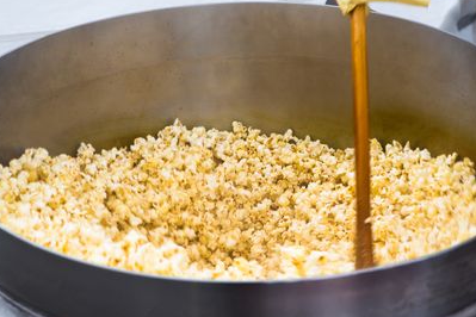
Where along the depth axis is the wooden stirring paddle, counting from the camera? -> 1.35 metres
